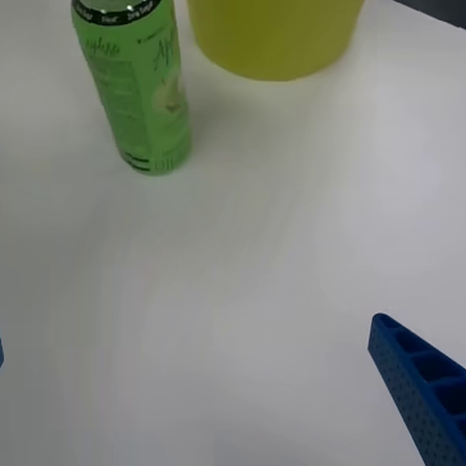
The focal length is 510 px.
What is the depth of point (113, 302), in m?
0.36
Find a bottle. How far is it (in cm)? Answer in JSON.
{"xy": [123, 21], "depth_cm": 28.3}
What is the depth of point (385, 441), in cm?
30.5
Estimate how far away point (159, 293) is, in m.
0.37
